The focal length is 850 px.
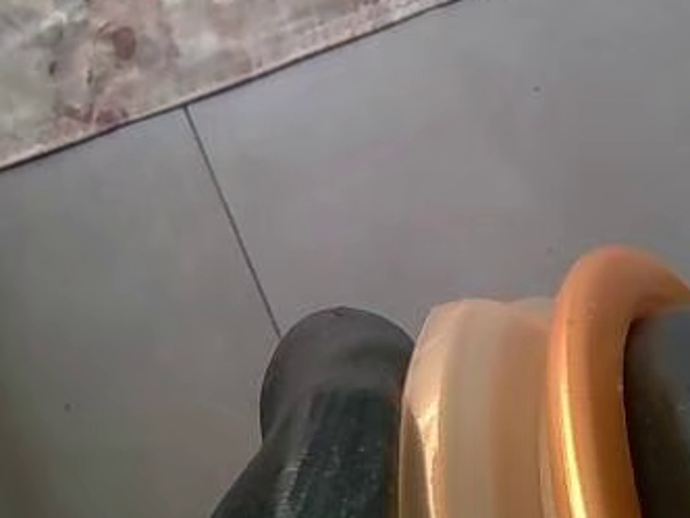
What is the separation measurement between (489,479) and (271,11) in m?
0.63

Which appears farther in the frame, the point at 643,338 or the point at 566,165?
the point at 566,165

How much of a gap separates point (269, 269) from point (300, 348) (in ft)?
1.89

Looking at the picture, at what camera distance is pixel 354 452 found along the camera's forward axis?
0.224 ft

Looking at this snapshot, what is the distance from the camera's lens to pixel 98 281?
26.82 inches

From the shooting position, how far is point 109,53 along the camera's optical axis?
684mm

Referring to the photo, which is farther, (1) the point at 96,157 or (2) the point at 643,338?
(1) the point at 96,157

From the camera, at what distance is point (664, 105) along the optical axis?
62.8 cm

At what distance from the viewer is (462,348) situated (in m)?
0.09

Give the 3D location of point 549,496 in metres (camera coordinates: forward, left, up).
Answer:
(0.073, -0.018, -0.021)

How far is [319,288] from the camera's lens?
2.169ft

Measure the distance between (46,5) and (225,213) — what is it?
0.694ft

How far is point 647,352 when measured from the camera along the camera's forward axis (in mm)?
76

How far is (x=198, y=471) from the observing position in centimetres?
66.8

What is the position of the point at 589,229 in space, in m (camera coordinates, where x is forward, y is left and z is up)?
(0.635, -0.189, 0.023)

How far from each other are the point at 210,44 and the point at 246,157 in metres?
0.09

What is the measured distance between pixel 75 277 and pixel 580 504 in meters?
0.66

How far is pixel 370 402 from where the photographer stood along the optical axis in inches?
2.90

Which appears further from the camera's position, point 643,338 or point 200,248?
point 200,248

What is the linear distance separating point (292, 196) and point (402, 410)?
59.2cm

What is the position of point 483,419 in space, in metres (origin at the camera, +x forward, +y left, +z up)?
(0.081, -0.014, -0.016)
